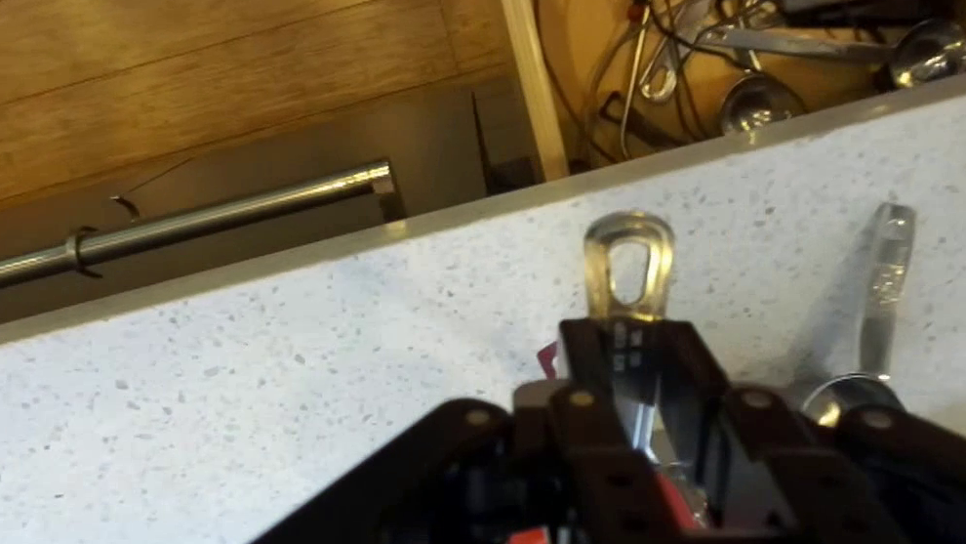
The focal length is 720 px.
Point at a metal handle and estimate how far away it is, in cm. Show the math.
Position in the image: (896, 217)
Endpoints: (873, 376), (897, 205)
Size in the image = sqrt((897 - 873)^2 + (376 - 205)^2) = 173 px
True size ≈ 7.0 cm
Distance from the camera = focal length * true size / size in the image = 720 * 7.0 / 173 = 29.1 cm
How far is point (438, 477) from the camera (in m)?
0.105
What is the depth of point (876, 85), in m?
0.417
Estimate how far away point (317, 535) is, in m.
0.092
